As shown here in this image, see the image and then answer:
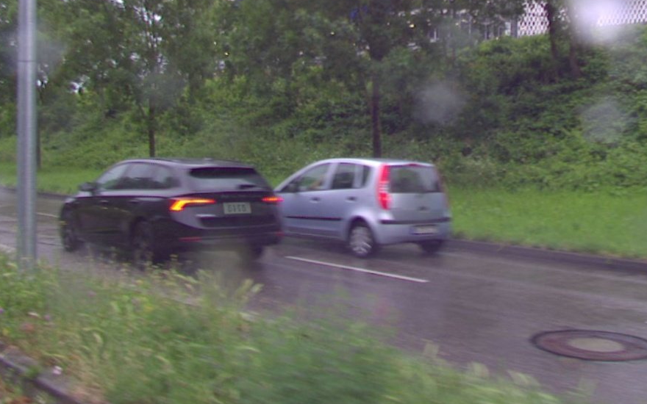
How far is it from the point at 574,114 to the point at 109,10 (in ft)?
59.6

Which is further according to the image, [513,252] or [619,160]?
[619,160]

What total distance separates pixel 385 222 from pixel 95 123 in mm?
49516

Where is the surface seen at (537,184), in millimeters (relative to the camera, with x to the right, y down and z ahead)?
(5794, -424, 19357)

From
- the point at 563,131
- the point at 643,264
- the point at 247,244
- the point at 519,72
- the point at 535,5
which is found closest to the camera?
the point at 247,244

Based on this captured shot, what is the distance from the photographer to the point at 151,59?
32.2m

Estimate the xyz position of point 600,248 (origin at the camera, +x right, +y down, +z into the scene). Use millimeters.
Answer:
(4163, 695, 10714)

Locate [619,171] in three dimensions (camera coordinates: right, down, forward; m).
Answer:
(7.40, -0.70, 17.63)

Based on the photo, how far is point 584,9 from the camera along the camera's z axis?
24.2 m

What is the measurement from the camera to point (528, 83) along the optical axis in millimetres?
27040

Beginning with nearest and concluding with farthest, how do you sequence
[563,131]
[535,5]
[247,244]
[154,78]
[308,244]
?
[247,244]
[308,244]
[563,131]
[535,5]
[154,78]

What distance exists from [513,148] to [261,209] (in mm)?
16416

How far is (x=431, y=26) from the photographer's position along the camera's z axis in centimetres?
1840

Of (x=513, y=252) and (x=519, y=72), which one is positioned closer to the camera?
(x=513, y=252)

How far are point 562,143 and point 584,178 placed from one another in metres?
4.70

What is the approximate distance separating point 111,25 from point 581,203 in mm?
21724

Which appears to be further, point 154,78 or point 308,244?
point 154,78

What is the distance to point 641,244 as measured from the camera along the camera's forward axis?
1075 cm

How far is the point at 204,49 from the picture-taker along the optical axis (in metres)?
33.5

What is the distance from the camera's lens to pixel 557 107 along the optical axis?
24.4m

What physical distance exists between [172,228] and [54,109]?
110 feet

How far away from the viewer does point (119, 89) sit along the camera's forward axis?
93.8 feet

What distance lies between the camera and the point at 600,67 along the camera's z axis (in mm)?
24445
